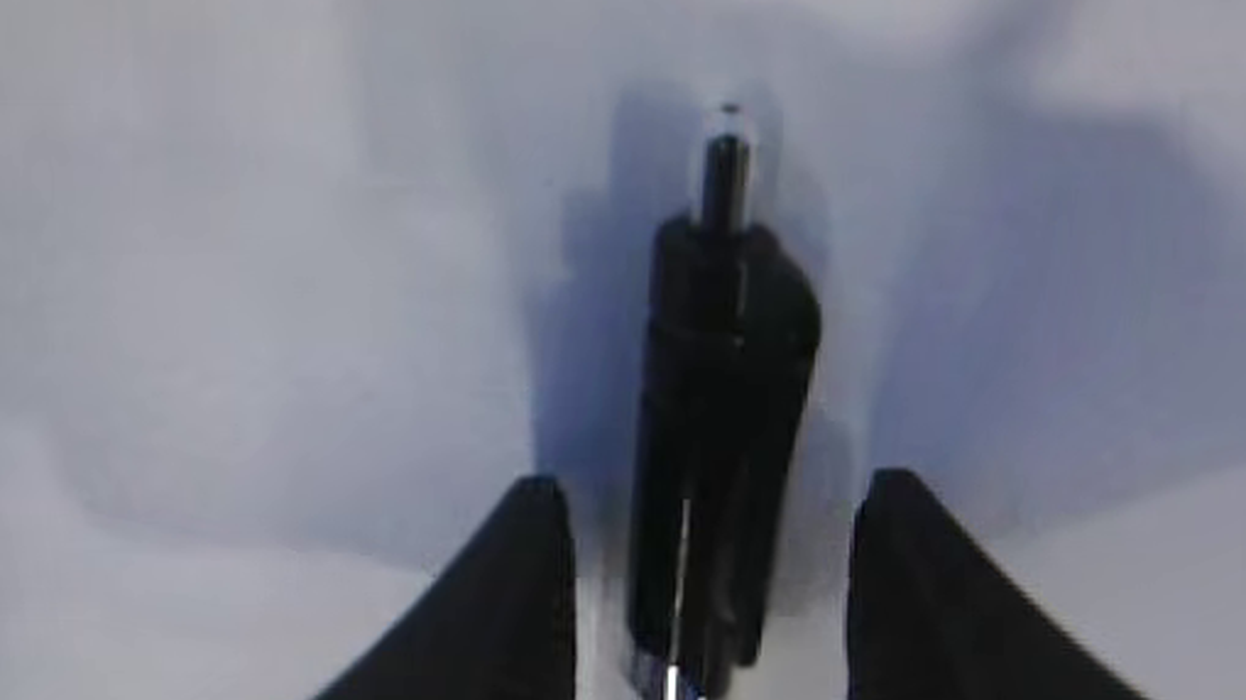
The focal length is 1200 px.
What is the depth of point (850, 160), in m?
0.110
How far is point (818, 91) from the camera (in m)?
0.107
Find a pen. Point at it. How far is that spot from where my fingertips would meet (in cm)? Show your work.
Where the fingertips would meet: at (702, 507), depth ≈ 12.1 cm
Pen: at (735, 309), depth ≈ 10.6 cm
Forward = object depth − fingertip depth = 10.6 − 12.1 = -1.5 cm
Right of the fingertips ≈ 0.3 cm
Down from the fingertips ≈ -2.1 cm
Distance = √(forward² + right² + down²) = √((-1.5)² + 0.3² + (-2.1)²) = 2.6 cm
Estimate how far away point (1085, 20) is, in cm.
10.4
